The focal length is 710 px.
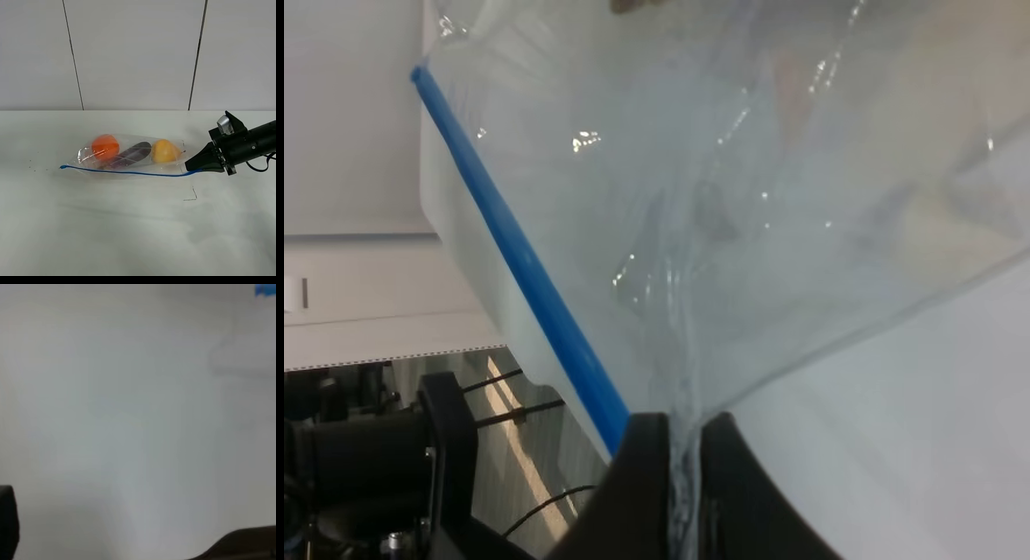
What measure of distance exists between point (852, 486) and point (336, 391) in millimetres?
4598

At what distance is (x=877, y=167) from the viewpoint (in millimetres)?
242

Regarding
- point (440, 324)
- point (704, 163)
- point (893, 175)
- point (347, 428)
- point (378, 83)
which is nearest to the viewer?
point (893, 175)

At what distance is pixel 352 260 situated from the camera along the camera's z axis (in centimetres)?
135.8

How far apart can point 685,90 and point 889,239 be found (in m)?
0.134

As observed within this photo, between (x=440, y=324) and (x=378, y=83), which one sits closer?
(x=378, y=83)

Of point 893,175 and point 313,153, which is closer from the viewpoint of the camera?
point 893,175

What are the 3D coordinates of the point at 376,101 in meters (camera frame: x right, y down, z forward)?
(-0.315, -0.201, 0.797)

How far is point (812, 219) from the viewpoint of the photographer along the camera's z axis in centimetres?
26.6

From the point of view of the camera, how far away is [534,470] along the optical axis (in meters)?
2.493

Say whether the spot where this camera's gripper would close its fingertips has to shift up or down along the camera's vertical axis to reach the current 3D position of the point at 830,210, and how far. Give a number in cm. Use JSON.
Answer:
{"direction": "up", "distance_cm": 5.6}

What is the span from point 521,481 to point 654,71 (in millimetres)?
2481

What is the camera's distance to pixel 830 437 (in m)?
0.261

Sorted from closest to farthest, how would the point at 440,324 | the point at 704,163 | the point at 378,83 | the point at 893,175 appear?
the point at 893,175 < the point at 704,163 < the point at 378,83 < the point at 440,324

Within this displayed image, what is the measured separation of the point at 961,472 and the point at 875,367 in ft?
0.488

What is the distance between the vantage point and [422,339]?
154.6 cm

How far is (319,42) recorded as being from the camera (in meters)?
0.734

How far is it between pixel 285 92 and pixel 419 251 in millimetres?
656

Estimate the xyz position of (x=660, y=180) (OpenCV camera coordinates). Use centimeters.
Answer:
(0.1, -4.9, 34.5)

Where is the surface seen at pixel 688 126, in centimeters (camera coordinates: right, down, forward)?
(1.3, -7.1, 32.7)

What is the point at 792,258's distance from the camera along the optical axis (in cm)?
27.4

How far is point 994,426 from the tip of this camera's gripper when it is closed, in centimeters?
12.7

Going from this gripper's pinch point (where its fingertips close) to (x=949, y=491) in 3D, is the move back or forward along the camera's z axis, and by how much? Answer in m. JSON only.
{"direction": "back", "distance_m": 0.023}

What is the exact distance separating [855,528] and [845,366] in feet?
0.185

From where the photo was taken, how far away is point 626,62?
0.370 m

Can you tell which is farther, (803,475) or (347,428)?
(347,428)

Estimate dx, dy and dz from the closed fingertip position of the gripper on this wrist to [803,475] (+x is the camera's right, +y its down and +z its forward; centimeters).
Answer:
(5.2, 4.4, 15.3)
